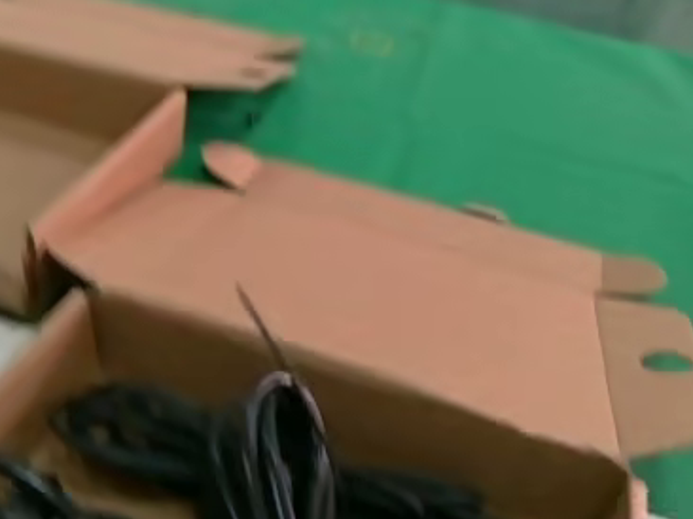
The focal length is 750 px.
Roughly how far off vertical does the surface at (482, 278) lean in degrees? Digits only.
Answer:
74
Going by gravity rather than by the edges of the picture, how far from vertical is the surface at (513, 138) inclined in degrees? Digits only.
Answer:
89
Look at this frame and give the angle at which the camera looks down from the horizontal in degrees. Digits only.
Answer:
40
